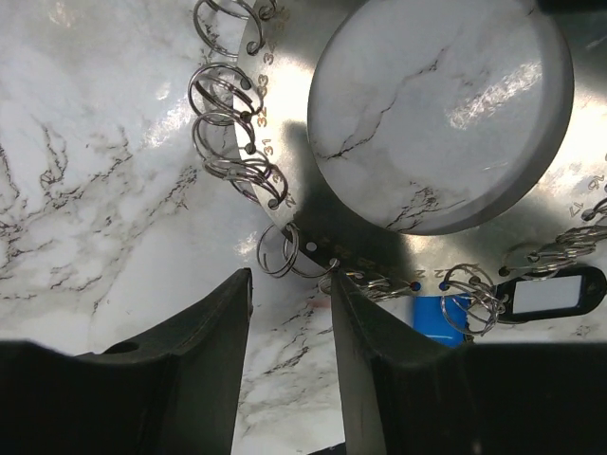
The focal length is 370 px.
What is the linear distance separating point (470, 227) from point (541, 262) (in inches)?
1.24

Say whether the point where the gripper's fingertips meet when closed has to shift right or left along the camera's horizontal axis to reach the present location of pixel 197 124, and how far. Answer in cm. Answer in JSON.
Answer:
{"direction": "left", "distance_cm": 3.5}

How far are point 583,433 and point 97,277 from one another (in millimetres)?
191

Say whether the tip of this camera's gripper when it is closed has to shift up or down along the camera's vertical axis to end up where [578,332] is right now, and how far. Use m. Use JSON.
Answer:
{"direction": "down", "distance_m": 0.027}

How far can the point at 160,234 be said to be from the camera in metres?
0.16

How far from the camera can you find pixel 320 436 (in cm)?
21.4

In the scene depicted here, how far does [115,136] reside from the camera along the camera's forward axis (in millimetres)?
145

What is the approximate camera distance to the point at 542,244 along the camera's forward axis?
144 millimetres

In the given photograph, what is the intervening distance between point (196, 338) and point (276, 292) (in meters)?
0.09

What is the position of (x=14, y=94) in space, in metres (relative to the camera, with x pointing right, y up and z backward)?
(-0.112, 0.053, -0.141)

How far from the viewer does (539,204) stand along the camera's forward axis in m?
0.14

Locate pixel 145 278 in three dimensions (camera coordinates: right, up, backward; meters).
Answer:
(-0.076, -0.022, -0.174)

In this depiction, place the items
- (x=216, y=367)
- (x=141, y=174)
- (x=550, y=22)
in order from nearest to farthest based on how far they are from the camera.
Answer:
(x=216, y=367), (x=550, y=22), (x=141, y=174)

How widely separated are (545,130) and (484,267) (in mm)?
55

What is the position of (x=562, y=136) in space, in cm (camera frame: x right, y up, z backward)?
(9.2, 3.4, -13.2)

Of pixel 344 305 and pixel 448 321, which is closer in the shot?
pixel 344 305

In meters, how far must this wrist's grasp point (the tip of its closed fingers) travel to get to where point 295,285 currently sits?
0.02

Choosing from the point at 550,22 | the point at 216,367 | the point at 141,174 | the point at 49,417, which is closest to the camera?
the point at 49,417

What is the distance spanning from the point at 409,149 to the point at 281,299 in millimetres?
87

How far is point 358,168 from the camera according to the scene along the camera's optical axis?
0.471 ft

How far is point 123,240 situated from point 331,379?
0.12 meters

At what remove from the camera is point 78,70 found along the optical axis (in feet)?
0.45

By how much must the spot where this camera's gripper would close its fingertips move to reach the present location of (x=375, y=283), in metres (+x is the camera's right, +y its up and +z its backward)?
(0.034, -0.002, -0.002)

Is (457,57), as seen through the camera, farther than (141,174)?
No

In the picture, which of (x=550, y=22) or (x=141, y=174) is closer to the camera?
(x=550, y=22)

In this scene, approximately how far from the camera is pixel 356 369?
77 mm

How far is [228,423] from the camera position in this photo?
0.10m
